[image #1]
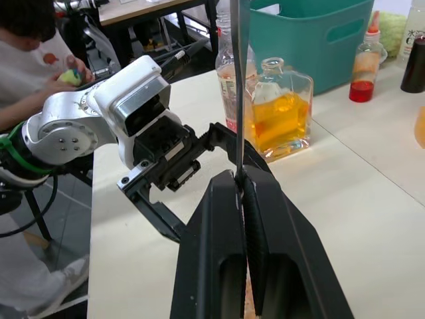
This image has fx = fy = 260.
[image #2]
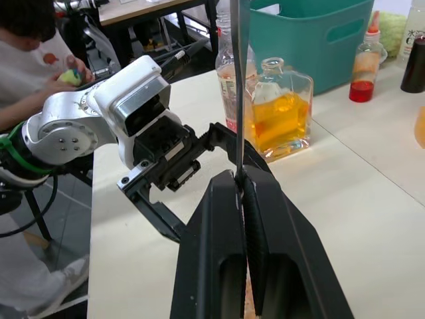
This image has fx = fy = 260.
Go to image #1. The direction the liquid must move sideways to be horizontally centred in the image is left.
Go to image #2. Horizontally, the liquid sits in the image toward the right.
